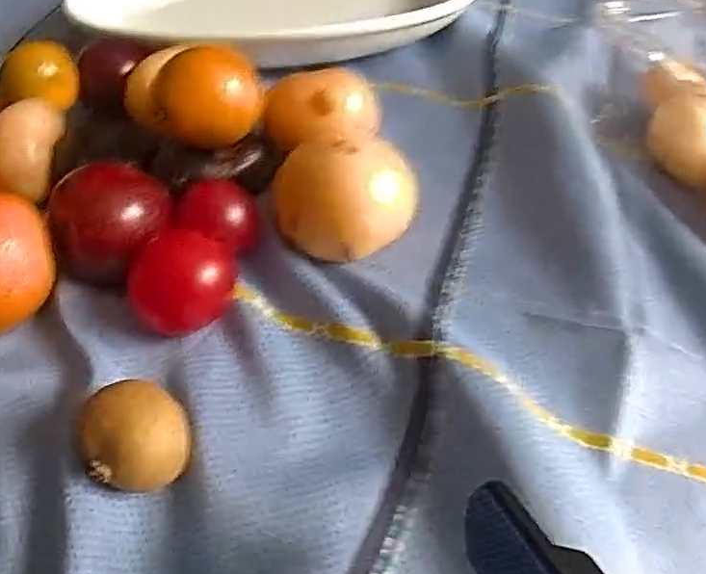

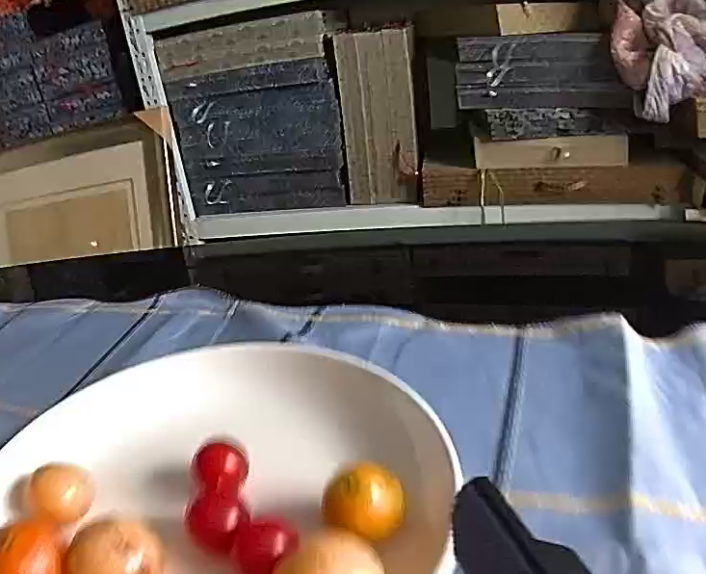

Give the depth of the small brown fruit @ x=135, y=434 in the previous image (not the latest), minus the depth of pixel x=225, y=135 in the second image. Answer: -1.185 meters
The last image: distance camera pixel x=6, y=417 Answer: 0.383 meters
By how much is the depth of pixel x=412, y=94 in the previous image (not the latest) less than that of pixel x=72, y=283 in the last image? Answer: 0.329 meters
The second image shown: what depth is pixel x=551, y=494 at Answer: 0.282 meters
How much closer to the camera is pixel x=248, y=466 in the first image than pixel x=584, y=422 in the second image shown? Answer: 0.172 meters
